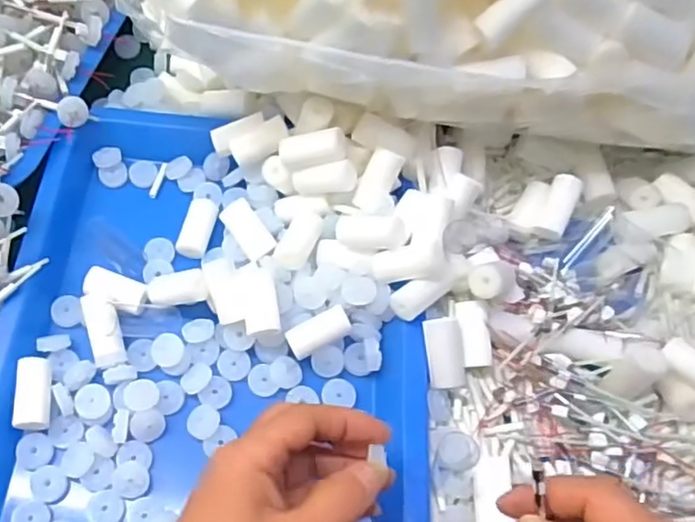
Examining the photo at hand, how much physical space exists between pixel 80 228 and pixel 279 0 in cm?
20.4

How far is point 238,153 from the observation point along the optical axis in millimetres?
419

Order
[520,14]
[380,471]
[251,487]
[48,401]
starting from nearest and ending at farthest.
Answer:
[251,487] → [380,471] → [48,401] → [520,14]

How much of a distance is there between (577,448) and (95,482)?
28.6 cm

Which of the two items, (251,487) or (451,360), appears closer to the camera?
(251,487)

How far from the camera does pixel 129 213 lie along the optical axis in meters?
0.44

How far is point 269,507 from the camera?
0.25 m

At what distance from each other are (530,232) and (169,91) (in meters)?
0.28

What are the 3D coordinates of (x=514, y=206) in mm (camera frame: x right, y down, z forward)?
(113, -36, 461)

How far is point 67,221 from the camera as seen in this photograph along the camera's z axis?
16.35 inches

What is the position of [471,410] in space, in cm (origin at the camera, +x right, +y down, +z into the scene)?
(7.4, 9.2, 38.9)

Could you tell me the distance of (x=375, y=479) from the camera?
0.28 metres

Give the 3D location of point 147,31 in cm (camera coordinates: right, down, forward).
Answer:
(-11.8, -13.3, 35.7)

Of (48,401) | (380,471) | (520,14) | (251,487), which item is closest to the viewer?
(251,487)

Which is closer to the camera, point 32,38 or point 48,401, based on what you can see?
point 48,401

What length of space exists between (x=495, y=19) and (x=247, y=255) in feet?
0.66

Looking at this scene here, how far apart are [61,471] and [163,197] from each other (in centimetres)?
20.7

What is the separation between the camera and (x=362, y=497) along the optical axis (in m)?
0.27

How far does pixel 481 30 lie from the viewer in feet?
1.24

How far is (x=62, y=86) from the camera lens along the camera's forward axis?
1.426ft

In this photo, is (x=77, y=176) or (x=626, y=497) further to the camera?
(x=77, y=176)

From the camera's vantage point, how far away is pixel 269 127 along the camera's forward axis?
1.390 feet

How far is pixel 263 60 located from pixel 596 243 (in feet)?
0.82
